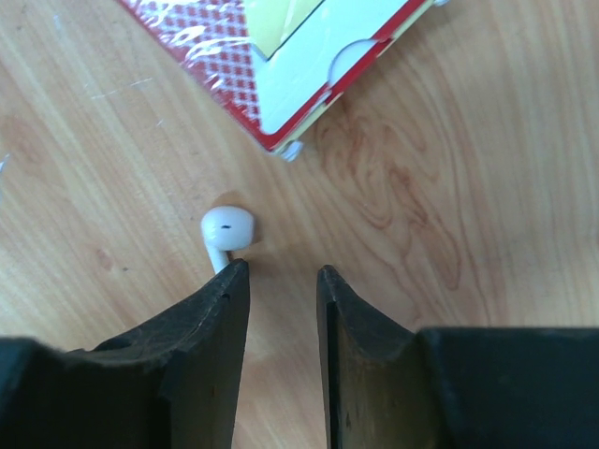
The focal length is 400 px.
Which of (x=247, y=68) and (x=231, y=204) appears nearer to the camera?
(x=247, y=68)

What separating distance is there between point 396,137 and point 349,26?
42 millimetres

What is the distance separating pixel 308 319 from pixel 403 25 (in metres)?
0.108

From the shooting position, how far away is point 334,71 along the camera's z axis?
0.349 ft

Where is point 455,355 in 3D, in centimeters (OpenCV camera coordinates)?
(1.3, 1.1, 3.3)

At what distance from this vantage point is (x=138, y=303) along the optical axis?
0.522 ft

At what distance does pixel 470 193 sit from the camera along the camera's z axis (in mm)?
138

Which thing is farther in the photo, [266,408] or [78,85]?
[266,408]

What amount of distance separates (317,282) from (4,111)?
121 millimetres

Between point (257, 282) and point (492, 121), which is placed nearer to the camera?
point (492, 121)

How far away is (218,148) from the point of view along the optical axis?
0.443 feet

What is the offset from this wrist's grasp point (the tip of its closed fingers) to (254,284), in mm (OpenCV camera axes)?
(-11, 6, 5)

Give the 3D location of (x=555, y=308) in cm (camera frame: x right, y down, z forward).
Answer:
(9.9, 3.2, 15.4)

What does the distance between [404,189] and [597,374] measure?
0.110 metres

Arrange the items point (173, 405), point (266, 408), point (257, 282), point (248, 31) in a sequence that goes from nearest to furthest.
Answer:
point (173, 405) → point (248, 31) → point (257, 282) → point (266, 408)

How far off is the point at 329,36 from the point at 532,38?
65 mm

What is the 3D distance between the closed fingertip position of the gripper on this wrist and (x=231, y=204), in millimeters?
31

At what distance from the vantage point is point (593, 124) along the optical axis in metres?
0.128

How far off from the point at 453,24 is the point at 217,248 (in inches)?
4.14

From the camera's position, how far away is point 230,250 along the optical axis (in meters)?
0.148

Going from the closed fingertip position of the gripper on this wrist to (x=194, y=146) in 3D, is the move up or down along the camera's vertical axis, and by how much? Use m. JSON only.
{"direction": "up", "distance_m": 0.044}

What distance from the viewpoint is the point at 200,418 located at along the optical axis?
80mm

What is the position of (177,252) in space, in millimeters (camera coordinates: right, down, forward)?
(-46, 10, 150)

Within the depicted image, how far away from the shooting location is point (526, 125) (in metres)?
0.129

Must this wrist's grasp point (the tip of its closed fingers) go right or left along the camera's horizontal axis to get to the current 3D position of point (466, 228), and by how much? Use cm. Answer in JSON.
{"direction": "right", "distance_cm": 6.6}

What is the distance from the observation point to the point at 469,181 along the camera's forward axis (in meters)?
0.137

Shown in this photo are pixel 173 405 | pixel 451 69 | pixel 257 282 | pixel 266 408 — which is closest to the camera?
pixel 173 405
